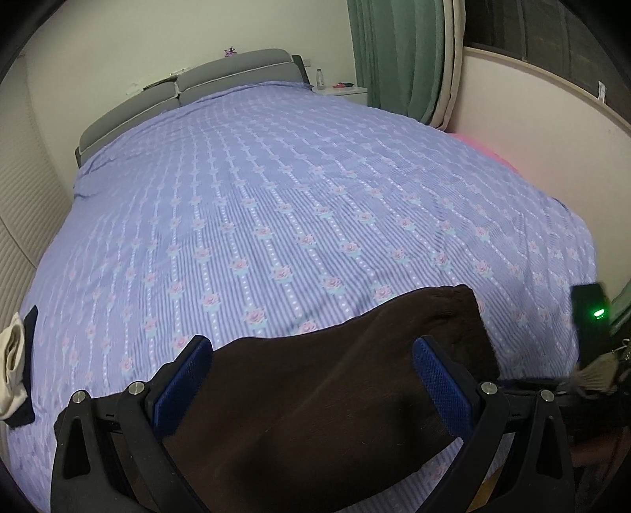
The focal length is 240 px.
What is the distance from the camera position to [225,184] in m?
0.482

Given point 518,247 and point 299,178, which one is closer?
point 518,247

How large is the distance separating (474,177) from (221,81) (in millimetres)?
1653

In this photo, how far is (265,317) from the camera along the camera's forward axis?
0.894ft

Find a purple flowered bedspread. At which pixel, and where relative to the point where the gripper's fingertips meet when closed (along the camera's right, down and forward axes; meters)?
[296, 197], offset (-0.029, -0.157, 0.286)

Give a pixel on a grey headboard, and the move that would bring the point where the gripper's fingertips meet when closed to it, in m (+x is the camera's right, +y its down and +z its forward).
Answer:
[189,91], offset (-0.853, -1.241, 1.056)

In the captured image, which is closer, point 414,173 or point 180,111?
point 414,173

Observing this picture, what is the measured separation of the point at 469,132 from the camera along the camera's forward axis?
45.21 inches

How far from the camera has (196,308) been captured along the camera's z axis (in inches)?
11.36

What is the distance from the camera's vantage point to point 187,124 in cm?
99.5

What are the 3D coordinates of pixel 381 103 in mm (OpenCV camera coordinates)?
(552, -1306, 1575)

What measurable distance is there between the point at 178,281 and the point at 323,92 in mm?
2001

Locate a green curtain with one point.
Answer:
[394, 51]

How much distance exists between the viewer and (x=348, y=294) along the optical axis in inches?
11.06

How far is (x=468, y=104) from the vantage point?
1.027 meters

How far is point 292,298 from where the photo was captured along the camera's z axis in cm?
28.6

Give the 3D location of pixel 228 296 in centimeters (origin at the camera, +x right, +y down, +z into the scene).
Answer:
(-10.8, 3.8, 29.6)

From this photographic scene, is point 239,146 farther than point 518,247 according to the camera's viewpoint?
Yes

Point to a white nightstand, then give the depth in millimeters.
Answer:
(343, 91), 1663 millimeters

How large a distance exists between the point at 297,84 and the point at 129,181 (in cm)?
132.2

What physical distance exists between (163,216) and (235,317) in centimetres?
32.8
